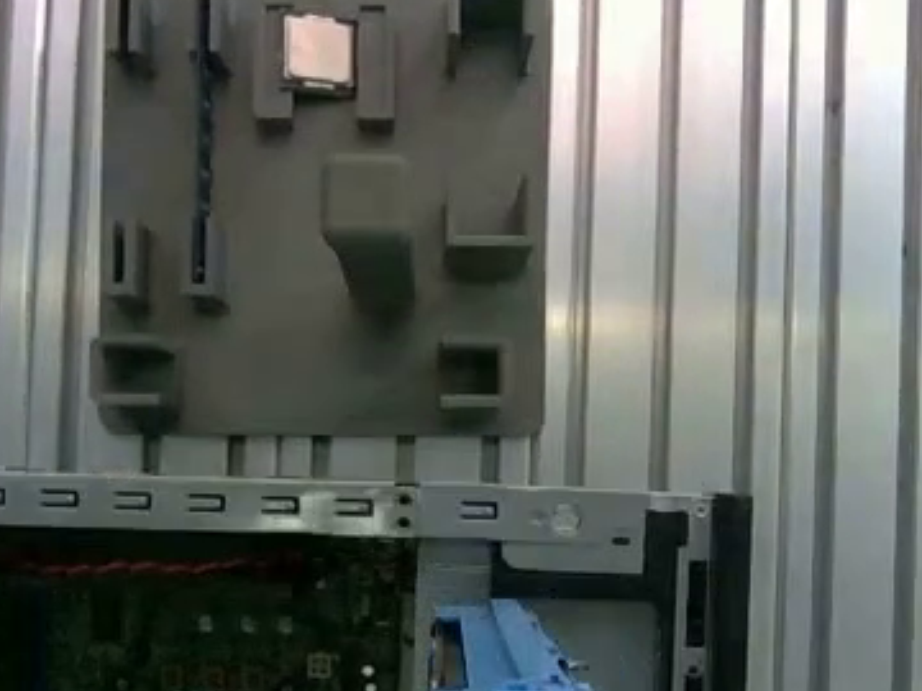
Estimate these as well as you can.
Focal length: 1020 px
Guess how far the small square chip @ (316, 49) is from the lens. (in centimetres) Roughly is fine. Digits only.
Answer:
47
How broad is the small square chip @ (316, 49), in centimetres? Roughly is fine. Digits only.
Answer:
3
